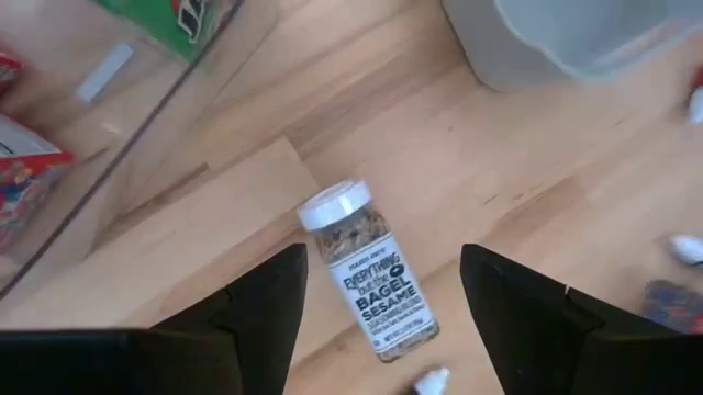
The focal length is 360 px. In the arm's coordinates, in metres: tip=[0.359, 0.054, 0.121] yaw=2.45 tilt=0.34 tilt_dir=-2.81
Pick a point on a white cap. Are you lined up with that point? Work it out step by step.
White cap: pixel (333, 204)
Where the gripper would land: (343, 225)
Offset right in the picture: about -0.006 m
Offset up in the picture: about 0.012 m
Picture right, in the arm's axes = (cos(yaw), sin(yaw)) = (cos(2.45), sin(2.45)) = (-0.770, 0.638)
Picture up, in the arm's axes = (-sin(yaw), cos(yaw)) = (-0.638, -0.770)
Move = offset right * picture right + offset up * picture up = -0.006 * (-0.770, 0.638) + 0.012 * (-0.638, -0.770) = (-0.003, -0.013) m
New position = tip + move = (0.359, 0.054) + (-0.003, -0.013) = (0.356, 0.041) m
Length of the move = sqrt((-0.003)^2 + (-0.013)^2) = 0.013 m
Lined up (within 0.02 m)? 0.013 < 0.02, so yes
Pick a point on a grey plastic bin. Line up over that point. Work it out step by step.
Grey plastic bin: pixel (582, 37)
Where the gripper would land: (343, 225)
Offset right in the picture: about 0.171 m
Offset up in the picture: about 0.124 m
Picture right, in the arm's axes = (cos(yaw), sin(yaw)) = (cos(2.45), sin(2.45)) = (-0.770, 0.638)
Picture up, in the arm's axes = (-sin(yaw), cos(yaw)) = (-0.638, -0.770)
Move = offset right * picture right + offset up * picture up = 0.171 * (-0.770, 0.638) + 0.124 * (-0.638, -0.770) = (-0.211, 0.014) m
New position = tip + move = (0.359, 0.054) + (-0.211, 0.014) = (0.148, 0.068) m
Length of the move = sqrt((-0.211)^2 + 0.014^2) = 0.211 m
Lined up to begin with (within 0.02 m)? 0.211 >= 0.02, so no
